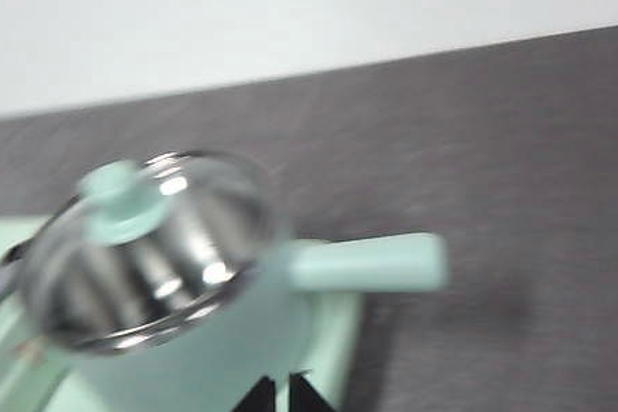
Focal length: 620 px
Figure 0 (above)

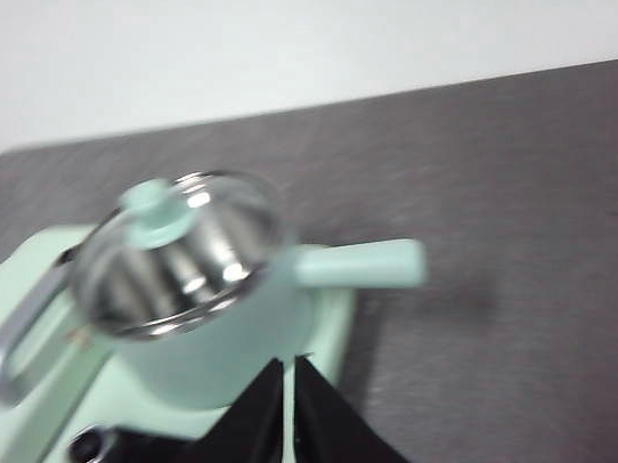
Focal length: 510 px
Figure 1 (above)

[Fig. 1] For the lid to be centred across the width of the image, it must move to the right.
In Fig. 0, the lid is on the left.
